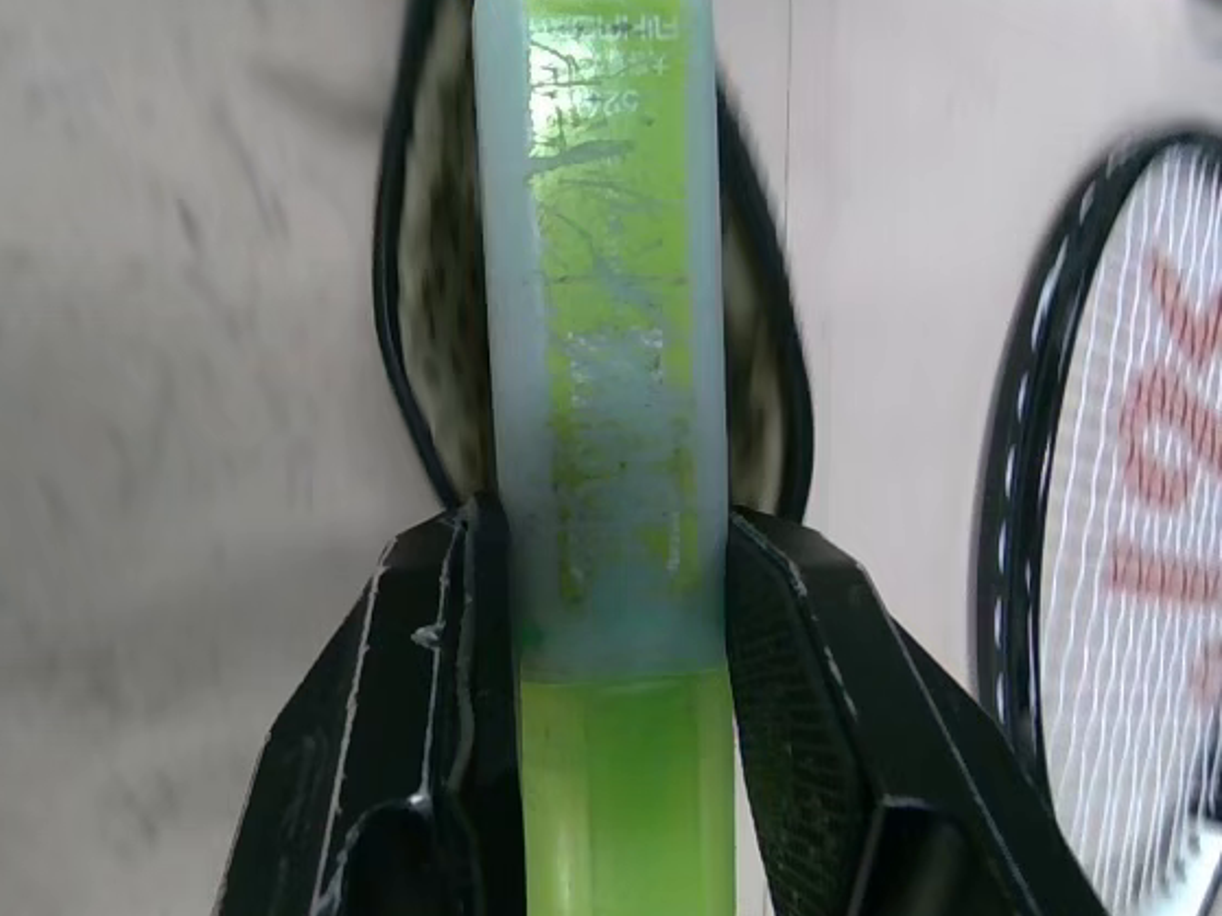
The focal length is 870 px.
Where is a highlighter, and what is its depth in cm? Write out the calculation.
Pixel: (600, 423)
Endpoints: (495, 447), (726, 437)
Apparent size = √((726 − 495)² + (447 − 437)²) = 231 px
Actual size ≈ 2.4 cm
Depth = focal length × actual size ÷ apparent size = 870 × 2.4 ÷ 231 = 9.0 cm
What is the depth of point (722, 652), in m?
0.092
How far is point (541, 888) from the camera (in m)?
0.096
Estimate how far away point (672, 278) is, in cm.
8.8
